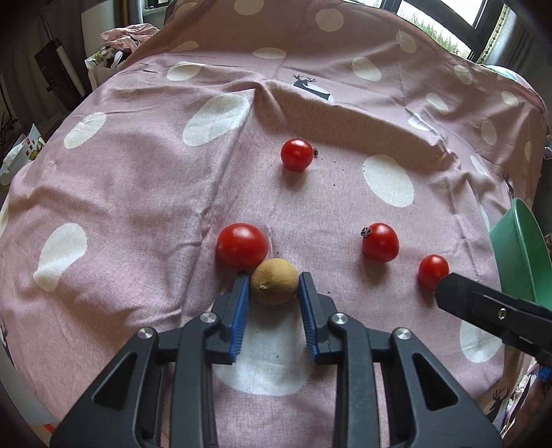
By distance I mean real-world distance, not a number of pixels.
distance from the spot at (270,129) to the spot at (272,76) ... 15.0 centimetres.
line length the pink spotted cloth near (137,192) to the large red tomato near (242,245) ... 10.0 centimetres.
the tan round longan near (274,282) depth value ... 10.7 centimetres.
